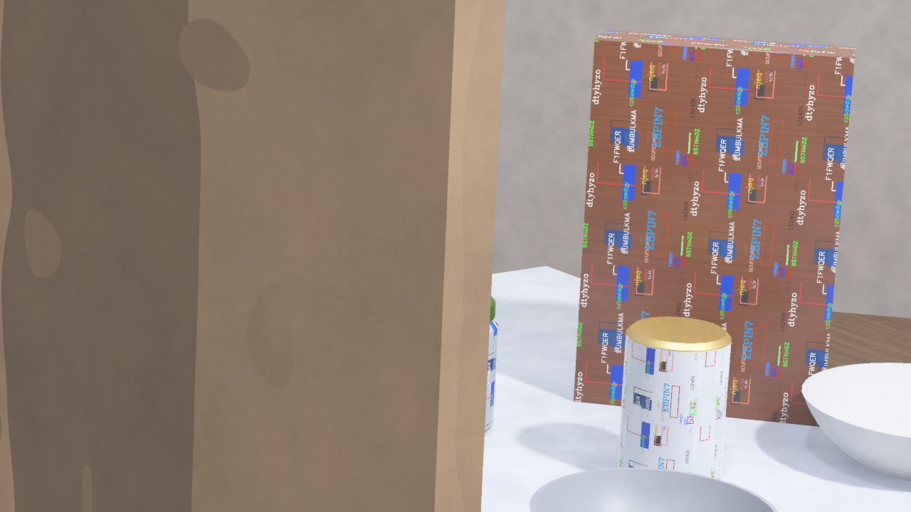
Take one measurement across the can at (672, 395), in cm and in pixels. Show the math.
Physical size ~ 7.3 cm
Opposite edges: (622, 392), (726, 400)
Size in the image = sqrt((726 - 622)**2 + (400 - 392)**2) = 104 px
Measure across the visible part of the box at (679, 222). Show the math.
Physical size ~ 19.4 cm
Opposite edges: (584, 214), (838, 237)
Size in the image = sqrt((838 - 584)**2 + (237 - 214)**2) = 255 px
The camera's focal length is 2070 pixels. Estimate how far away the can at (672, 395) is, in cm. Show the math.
Depth = focal length * physical size / size in the image = 2070 * 7.3 / 104 = 145.3 cm
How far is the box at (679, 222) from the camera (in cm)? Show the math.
Depth = focal length * physical size / size in the image = 2070 * 19.4 / 255 = 157.5 cm
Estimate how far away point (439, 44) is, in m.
0.67
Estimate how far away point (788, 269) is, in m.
1.58
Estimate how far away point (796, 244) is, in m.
1.57
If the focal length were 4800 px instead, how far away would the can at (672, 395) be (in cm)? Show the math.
Depth = focal length * physical size / size in the image = 4800 * 7.3 / 104 = 336.9 cm
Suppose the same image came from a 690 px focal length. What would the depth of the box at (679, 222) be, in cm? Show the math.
Depth = focal length * physical size / size in the image = 690 * 19.4 / 255 = 52.5 cm
